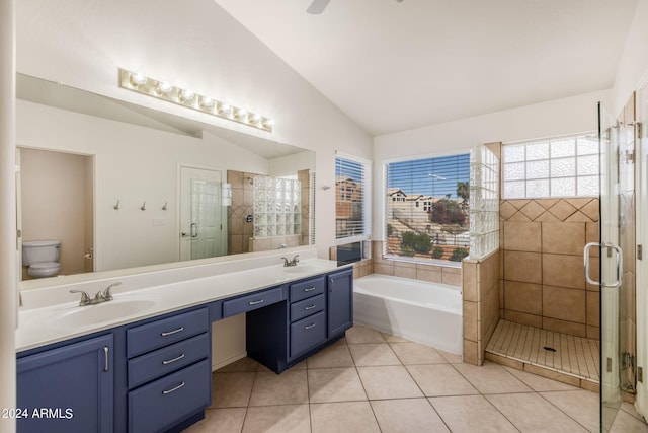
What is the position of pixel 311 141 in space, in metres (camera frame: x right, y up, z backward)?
(-0.14, 0.84, -3.23)

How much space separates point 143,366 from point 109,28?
1983 mm

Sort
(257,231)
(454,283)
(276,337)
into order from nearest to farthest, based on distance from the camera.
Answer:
1. (276,337)
2. (257,231)
3. (454,283)

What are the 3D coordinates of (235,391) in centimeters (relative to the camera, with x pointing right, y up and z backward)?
(-65, -129, -212)

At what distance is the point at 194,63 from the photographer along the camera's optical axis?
2.21 meters

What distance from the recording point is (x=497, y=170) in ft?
10.3

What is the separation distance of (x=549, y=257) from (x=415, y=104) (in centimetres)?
214

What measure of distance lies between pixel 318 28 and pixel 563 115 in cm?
253

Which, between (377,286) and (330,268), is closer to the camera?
(330,268)

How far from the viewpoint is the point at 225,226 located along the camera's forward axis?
247cm

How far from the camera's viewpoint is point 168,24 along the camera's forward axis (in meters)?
2.04

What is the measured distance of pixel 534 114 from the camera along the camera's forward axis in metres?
2.99

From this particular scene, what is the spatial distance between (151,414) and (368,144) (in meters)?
3.66

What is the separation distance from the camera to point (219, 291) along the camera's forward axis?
6.24ft

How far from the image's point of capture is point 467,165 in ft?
11.3

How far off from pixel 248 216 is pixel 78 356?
1.57 metres

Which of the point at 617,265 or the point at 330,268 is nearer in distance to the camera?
the point at 617,265

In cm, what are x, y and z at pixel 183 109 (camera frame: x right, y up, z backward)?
(-106, 81, -216)

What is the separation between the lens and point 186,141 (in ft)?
7.21

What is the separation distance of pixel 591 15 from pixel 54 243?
3674mm

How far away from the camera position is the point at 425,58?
8.30ft

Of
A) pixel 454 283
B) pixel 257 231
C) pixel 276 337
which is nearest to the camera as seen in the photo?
pixel 276 337

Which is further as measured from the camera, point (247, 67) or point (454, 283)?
point (454, 283)
